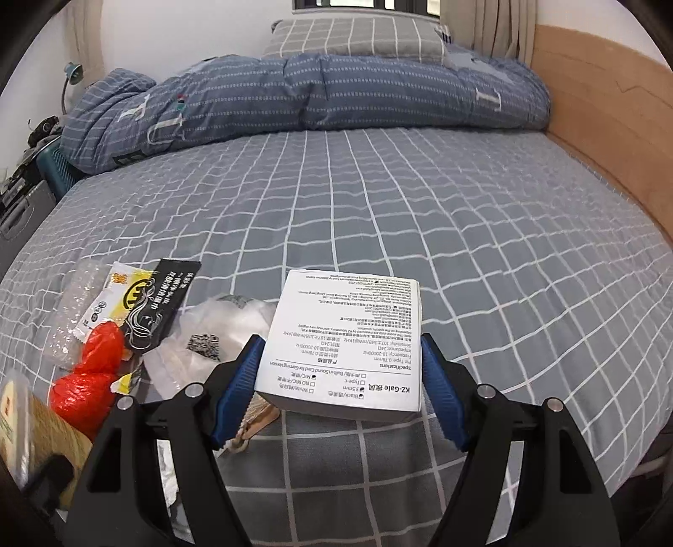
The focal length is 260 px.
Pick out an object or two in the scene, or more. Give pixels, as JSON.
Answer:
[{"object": "orange-red plastic bag", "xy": [90, 374]}]

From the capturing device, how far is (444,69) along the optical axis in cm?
54.3

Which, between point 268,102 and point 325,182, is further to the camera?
point 268,102

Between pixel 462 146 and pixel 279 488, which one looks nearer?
pixel 279 488

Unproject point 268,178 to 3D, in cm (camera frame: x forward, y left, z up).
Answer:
(40.6, 12.6, 16.2)

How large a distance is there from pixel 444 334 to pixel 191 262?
25.7 centimetres

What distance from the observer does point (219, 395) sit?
0.237 feet

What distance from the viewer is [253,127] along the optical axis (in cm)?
57.7

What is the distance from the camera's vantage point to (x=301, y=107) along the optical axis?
0.555 meters

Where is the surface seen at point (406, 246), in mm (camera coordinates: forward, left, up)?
(263, -65, 29)

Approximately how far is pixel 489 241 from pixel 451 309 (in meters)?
0.121

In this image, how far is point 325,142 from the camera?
541mm

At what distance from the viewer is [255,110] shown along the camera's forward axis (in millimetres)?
533

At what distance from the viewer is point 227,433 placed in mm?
66

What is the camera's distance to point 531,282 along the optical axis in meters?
0.228

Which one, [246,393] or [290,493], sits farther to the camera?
[290,493]

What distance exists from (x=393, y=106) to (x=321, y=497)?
744 millimetres

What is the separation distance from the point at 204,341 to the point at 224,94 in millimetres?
643
